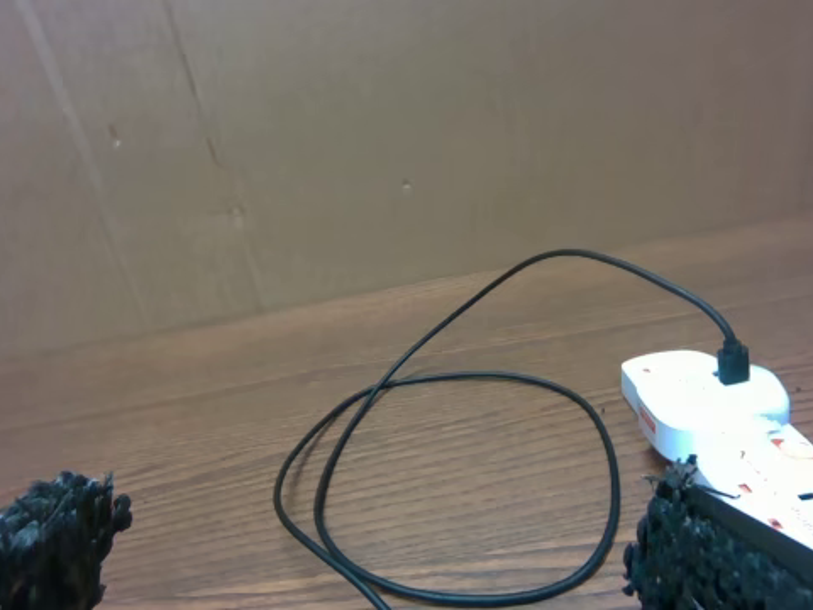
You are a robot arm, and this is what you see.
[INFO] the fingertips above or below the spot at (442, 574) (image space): above
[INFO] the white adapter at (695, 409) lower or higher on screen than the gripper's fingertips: higher
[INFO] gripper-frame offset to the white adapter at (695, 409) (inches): 6 right, 4 down, 7 forward
